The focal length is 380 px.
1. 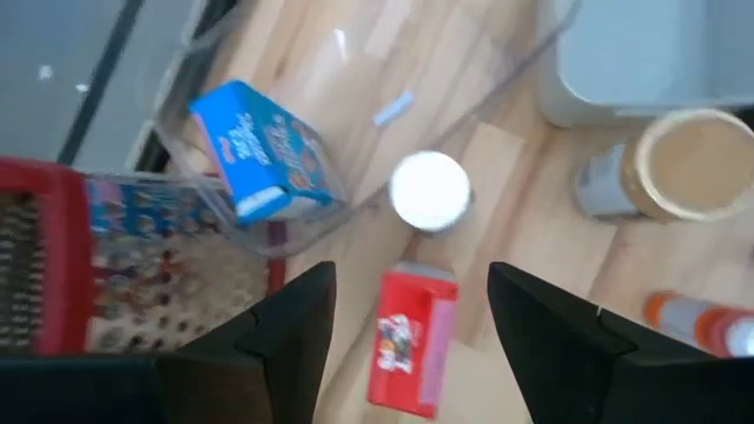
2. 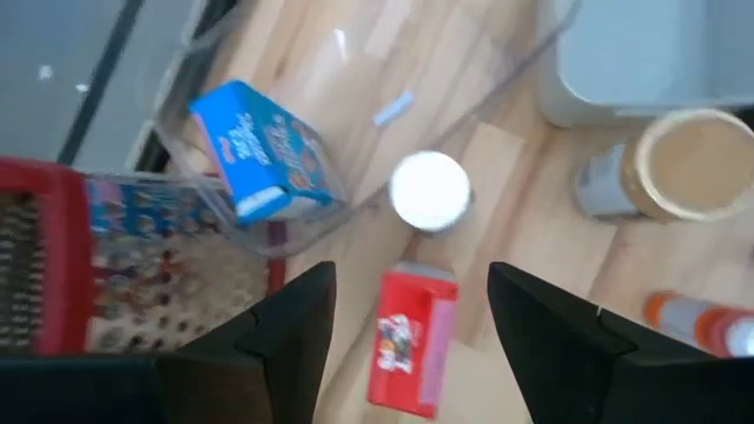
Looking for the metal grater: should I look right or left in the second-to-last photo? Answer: left
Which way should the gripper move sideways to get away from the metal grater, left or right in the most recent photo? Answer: right
